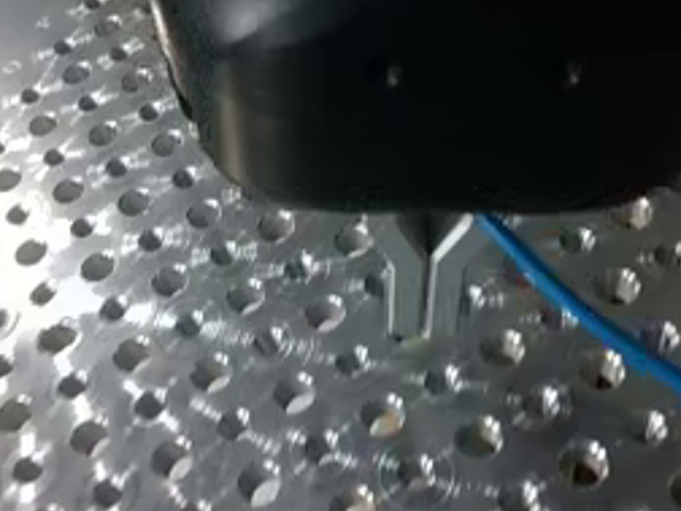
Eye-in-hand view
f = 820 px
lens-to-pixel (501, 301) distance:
17.7 cm.
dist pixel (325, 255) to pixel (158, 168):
5.7 cm.
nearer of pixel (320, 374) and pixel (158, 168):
Pixel (320, 374).
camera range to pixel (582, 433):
15.7 cm.
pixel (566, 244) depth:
18.2 cm.
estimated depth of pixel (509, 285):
17.9 cm.
